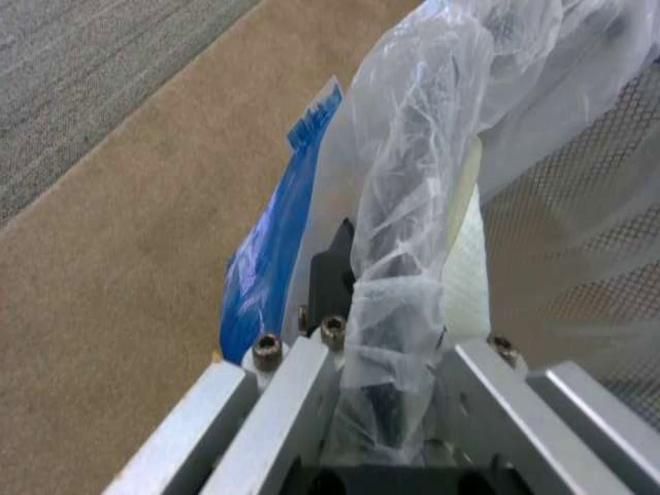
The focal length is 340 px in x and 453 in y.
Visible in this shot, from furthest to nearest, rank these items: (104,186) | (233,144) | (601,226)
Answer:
(233,144)
(104,186)
(601,226)

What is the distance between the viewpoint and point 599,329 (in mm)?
194

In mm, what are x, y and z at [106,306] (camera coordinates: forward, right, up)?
(426, -290, -56)

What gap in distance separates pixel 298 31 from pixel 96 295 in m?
0.613

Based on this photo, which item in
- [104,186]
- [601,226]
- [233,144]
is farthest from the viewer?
[233,144]

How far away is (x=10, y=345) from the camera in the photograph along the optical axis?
14.85 inches

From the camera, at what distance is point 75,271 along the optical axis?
42.9 cm

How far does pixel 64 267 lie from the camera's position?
0.427 metres

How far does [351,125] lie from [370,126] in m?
0.013

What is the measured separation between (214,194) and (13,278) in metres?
0.261

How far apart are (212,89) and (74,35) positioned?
238 millimetres

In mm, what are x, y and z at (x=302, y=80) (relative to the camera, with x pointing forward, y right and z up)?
(728, -63, 276)

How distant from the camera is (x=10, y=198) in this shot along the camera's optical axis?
1.451ft

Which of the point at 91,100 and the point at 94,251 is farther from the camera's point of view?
the point at 91,100

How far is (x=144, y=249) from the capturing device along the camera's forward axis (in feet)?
1.543

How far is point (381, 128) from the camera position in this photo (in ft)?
0.385

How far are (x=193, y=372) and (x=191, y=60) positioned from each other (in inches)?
18.11

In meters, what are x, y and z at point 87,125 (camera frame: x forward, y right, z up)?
(0.520, -0.386, 0.146)

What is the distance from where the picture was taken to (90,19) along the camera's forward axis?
60.4cm

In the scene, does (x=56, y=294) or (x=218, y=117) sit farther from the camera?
(x=218, y=117)

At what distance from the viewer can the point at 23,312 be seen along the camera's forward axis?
39.3 centimetres

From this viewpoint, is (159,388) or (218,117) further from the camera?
(218,117)
